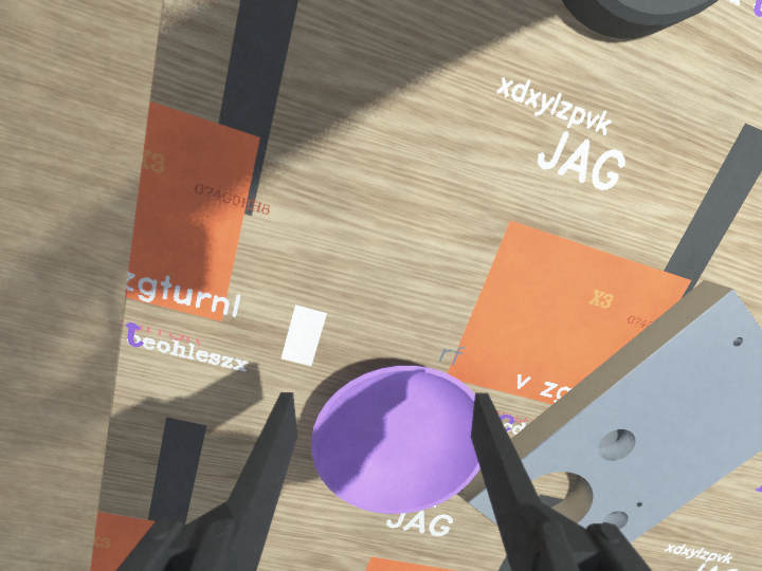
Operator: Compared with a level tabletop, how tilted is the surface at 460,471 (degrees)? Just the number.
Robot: 54
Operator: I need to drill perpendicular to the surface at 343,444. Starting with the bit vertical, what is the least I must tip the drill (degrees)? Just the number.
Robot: 34
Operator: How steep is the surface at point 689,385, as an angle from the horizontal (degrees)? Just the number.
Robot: 0
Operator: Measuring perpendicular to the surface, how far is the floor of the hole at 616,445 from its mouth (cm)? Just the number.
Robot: 1
